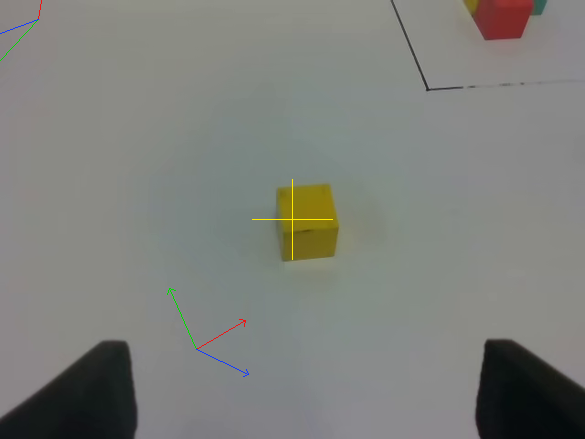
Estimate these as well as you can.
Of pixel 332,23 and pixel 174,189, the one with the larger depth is pixel 332,23.
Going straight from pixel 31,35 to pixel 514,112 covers 0.436 meters.
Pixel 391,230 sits 0.307 meters from the camera.
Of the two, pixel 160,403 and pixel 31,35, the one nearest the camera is pixel 160,403.
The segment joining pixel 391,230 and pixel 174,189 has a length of 0.157 meters.
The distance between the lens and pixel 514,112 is 0.367 meters.
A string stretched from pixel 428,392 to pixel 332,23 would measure 0.336 meters.
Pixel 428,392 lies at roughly 0.249 meters from the camera.
